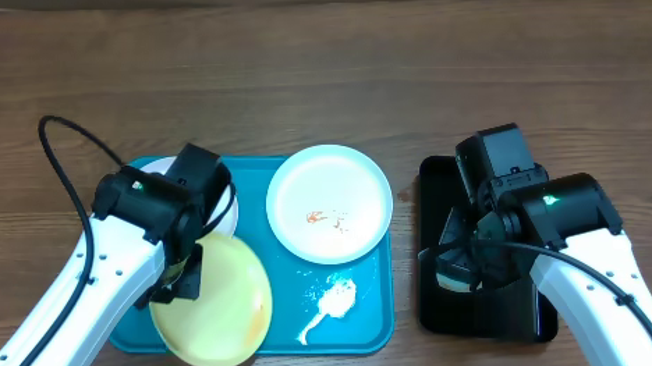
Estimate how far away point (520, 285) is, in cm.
66.9
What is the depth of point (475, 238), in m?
0.65
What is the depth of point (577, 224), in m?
0.49
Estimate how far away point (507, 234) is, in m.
0.51
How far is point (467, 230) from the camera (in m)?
0.69
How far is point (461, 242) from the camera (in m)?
0.69
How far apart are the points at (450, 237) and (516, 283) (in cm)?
8.2
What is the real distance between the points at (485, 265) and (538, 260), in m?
0.14
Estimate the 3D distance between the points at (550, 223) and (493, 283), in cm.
21.2
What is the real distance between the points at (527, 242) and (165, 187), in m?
0.30
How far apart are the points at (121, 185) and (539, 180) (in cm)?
36.7
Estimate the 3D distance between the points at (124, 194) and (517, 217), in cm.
31.8
